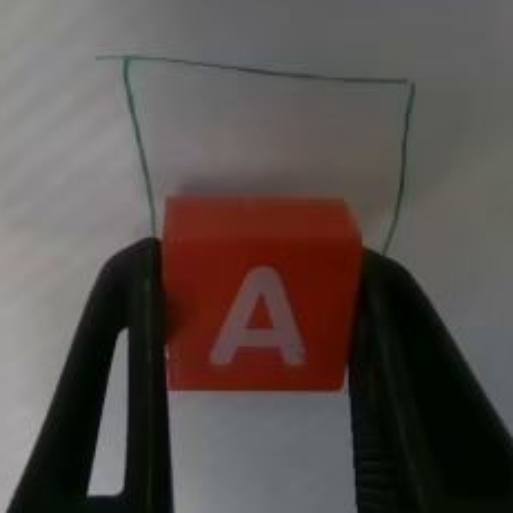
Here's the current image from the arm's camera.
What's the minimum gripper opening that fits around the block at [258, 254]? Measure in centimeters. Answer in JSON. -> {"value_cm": 2.9}
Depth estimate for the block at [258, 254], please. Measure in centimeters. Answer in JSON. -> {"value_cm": 10.5}
